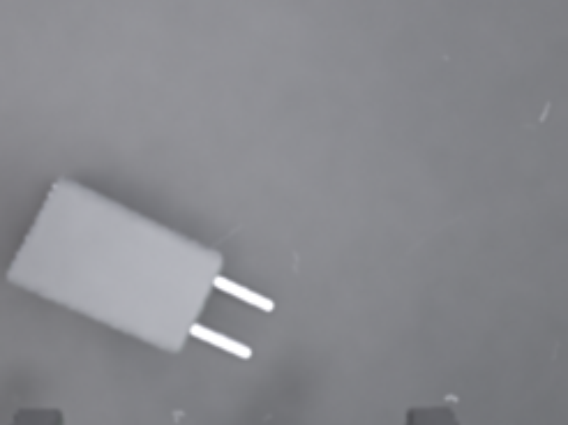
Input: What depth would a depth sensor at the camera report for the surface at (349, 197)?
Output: The surface at (349, 197) sits about 17.7 cm away.
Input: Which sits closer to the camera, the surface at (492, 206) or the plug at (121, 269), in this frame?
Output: I'd say the plug at (121, 269).
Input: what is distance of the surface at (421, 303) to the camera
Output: The camera is 18.8 cm from the surface at (421, 303).
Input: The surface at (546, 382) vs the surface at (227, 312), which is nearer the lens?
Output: Going with the surface at (227, 312).
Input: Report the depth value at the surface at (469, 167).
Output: It's roughly 19.1 cm from the lens.
